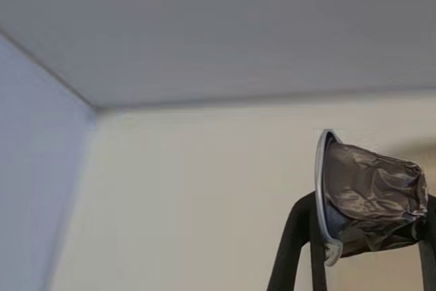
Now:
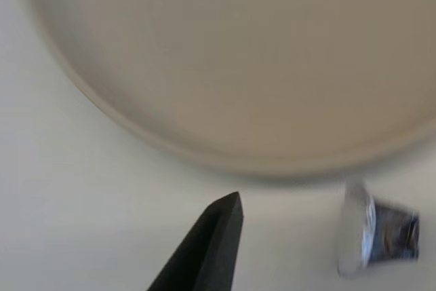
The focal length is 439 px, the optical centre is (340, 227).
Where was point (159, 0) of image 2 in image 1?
out of view
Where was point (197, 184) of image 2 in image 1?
out of view
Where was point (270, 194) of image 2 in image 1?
out of view
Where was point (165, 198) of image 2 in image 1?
out of view
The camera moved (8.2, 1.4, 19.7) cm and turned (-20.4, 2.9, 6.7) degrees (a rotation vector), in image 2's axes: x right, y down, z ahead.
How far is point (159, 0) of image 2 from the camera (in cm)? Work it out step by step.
In image 1: out of view, so can't triangulate
Depth by eye: about 18.5 cm
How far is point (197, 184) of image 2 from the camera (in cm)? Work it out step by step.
In image 1: out of view, so can't triangulate
Depth by eye: about 18.9 cm
